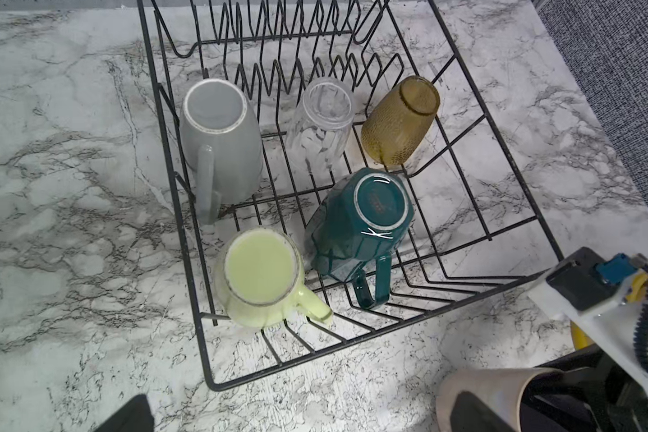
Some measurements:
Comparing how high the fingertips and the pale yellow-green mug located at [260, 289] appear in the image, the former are lower.
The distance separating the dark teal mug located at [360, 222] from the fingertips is 16.3 cm.
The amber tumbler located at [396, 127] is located 31.6 cm from the end effector's fingertips.
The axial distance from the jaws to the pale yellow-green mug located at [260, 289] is 10.3 cm.
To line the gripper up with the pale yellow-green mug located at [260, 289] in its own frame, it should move 2.3 cm left and 3.2 cm down.
